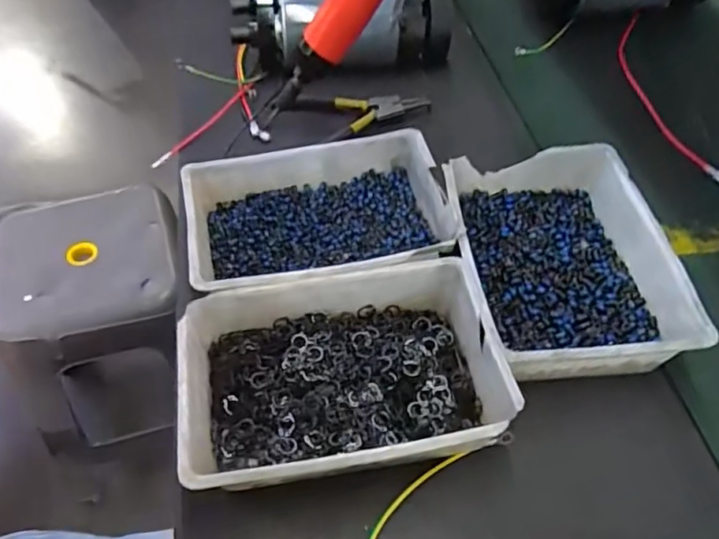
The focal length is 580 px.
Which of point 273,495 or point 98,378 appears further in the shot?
point 98,378

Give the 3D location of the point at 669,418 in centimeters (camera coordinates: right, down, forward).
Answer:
(21.1, 10.3, 40.5)

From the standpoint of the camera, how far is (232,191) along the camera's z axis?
51.7cm

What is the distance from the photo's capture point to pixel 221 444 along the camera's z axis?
36.7 centimetres

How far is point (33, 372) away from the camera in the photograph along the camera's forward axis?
33.11 inches

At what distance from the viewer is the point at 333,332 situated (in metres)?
0.41

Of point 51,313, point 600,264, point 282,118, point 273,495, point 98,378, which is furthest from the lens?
point 98,378

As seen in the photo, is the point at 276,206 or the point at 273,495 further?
the point at 276,206

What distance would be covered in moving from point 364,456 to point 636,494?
0.604 ft

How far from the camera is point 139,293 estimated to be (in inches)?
33.11

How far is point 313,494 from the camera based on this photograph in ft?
1.16

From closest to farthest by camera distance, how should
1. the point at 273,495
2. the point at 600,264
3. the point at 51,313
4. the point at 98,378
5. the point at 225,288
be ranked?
the point at 273,495, the point at 225,288, the point at 600,264, the point at 51,313, the point at 98,378

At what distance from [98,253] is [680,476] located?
81.1 centimetres

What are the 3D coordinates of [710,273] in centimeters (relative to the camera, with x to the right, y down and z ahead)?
(29.3, 0.6, 51.6)

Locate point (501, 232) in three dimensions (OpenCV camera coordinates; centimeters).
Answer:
(11.7, -2.9, 50.5)

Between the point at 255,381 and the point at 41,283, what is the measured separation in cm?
60.5

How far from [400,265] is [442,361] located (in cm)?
7.5

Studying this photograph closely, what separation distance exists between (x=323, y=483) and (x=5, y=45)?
2.66 meters

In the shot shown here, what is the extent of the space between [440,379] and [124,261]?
63.1 centimetres

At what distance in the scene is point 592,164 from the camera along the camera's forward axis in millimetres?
512

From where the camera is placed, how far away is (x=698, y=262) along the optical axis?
520 mm

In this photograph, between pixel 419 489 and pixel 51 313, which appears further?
pixel 51 313

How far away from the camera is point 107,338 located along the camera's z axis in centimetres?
82.2
